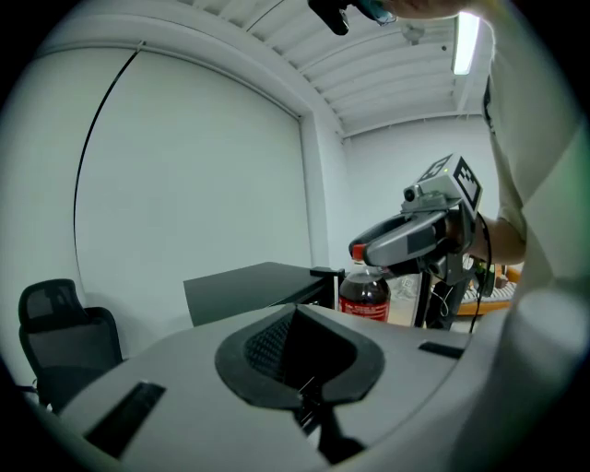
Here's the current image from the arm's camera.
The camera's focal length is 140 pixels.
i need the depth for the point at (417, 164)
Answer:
60.7 inches
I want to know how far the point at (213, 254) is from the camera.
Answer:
29.9 inches
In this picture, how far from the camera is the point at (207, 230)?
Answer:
29.0 inches
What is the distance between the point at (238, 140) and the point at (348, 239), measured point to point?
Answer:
67.0 inches
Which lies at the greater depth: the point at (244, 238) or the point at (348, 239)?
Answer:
the point at (348, 239)
